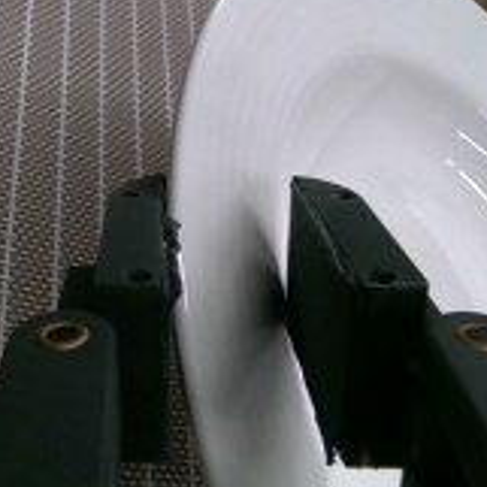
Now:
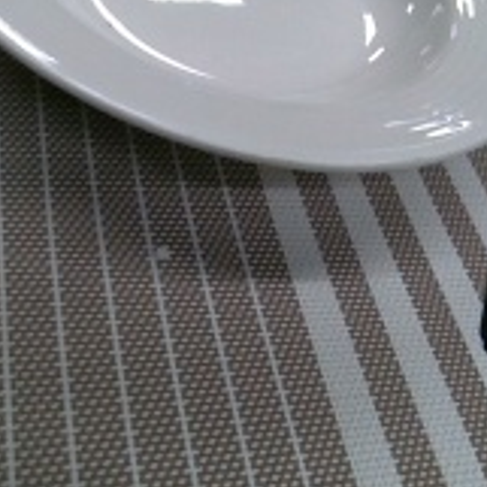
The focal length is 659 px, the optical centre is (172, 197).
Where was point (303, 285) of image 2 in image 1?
out of view
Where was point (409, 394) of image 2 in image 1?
out of view
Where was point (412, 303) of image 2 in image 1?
out of view
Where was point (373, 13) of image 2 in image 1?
hidden
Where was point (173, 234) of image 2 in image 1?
out of view
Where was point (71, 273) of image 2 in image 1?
out of view
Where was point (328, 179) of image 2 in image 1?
out of view
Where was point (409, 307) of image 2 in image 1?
out of view
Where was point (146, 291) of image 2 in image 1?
out of view
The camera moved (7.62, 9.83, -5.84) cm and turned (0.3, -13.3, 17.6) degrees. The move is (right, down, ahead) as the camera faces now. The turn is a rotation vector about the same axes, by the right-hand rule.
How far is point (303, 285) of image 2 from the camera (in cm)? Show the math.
Match in image 1: out of view, so can't triangulate
Depth by eye ≈ 17.8 cm
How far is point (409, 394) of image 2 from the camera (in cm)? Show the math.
Match in image 1: out of view, so can't triangulate
Depth by eye ≈ 16.5 cm
